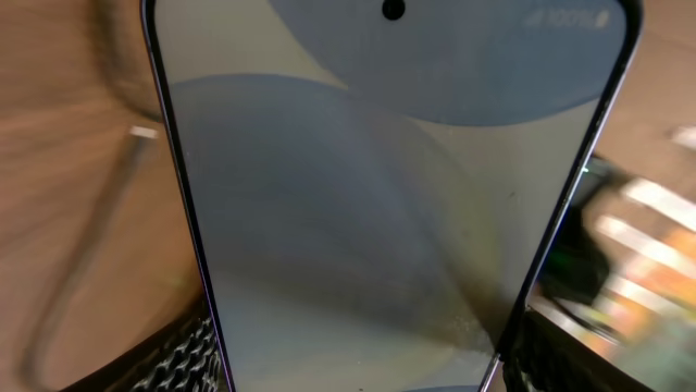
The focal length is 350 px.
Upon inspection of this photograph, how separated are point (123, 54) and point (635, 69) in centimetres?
88.5

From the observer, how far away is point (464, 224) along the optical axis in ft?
0.244

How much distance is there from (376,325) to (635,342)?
4.386 feet

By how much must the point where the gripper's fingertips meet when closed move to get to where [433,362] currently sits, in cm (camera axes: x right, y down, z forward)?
(2.4, 1.1, 0.1)

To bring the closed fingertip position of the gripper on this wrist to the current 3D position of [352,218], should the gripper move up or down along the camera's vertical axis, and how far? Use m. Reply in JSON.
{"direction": "up", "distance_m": 0.029}

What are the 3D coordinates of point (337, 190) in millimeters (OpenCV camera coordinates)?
(-2, -1, 71)

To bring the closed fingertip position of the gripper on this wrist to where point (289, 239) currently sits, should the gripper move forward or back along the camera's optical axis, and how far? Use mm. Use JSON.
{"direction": "back", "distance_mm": 18}

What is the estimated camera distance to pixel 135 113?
25.4 centimetres

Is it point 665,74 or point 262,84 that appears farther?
point 665,74

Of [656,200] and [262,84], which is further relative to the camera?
[656,200]

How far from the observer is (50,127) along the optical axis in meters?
0.199

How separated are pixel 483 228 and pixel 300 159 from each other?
41 mm

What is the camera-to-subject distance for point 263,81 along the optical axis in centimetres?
6.1

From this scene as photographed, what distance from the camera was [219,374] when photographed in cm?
9.1

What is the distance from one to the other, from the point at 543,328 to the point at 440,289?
0.023 meters

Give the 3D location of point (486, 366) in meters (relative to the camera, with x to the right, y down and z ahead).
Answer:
(0.037, 0.045, 0.094)

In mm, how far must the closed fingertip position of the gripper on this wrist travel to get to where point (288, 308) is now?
17

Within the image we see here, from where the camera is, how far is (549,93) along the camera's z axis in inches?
2.40

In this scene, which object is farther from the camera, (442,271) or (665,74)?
(665,74)

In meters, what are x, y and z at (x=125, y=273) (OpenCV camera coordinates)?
(-0.210, 0.072, 0.329)

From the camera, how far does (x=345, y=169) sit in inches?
2.72

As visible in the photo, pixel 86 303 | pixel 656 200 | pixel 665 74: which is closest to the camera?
pixel 86 303

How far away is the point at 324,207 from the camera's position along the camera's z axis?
0.073 metres

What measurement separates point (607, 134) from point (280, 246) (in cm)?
93.2

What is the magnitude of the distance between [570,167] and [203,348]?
0.287ft

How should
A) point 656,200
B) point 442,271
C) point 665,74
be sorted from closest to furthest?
point 442,271
point 665,74
point 656,200

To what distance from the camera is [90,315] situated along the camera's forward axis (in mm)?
308
